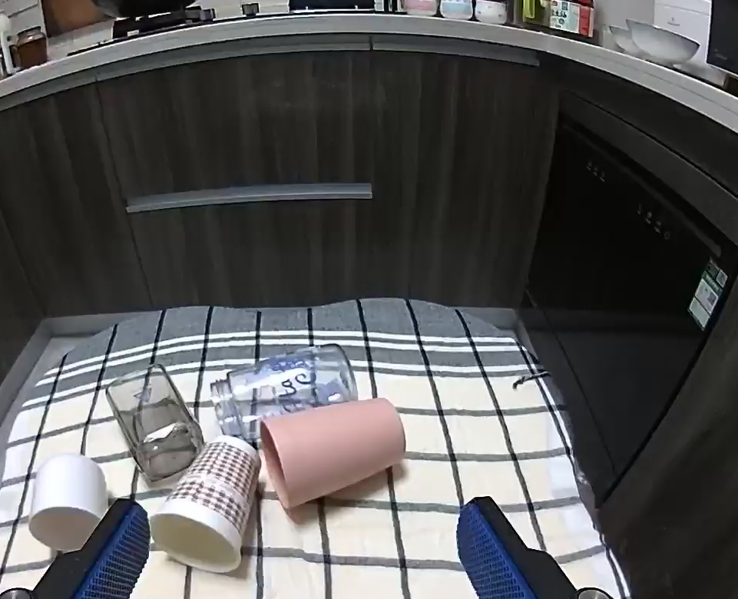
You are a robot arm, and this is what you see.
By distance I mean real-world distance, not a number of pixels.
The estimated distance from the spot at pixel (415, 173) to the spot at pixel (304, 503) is 33 in.
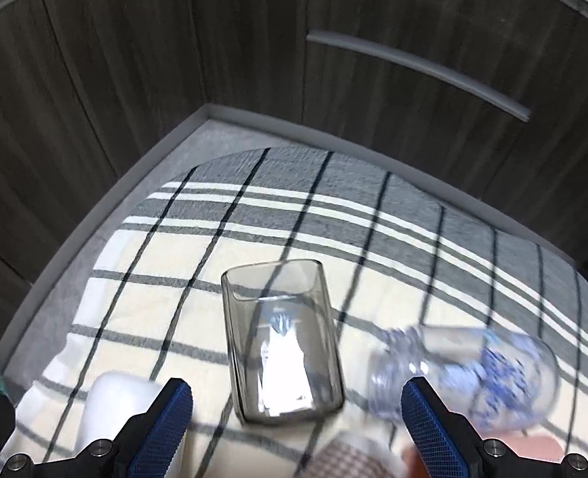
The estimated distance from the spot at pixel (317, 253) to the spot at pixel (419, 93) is 27 in.
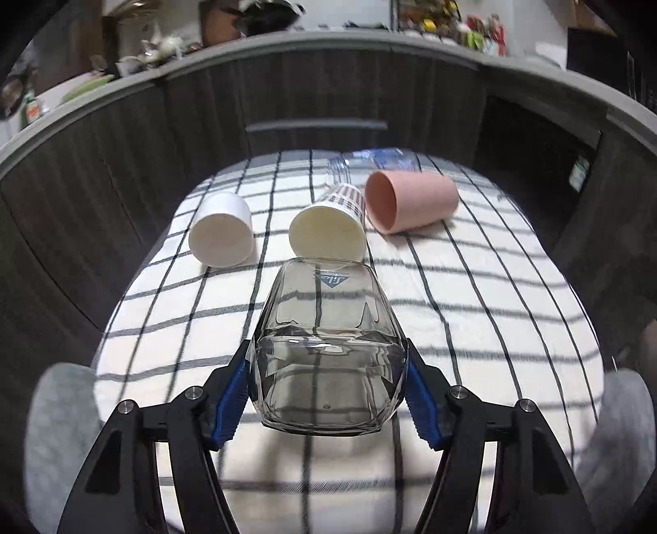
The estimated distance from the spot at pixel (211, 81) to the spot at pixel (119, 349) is 43 in.
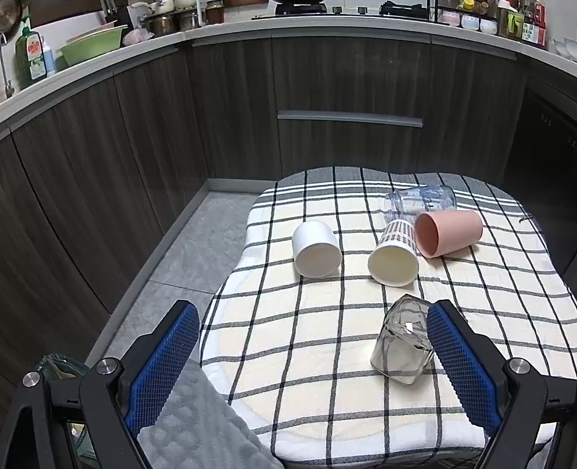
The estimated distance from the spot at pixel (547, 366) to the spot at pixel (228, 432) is 16 in.
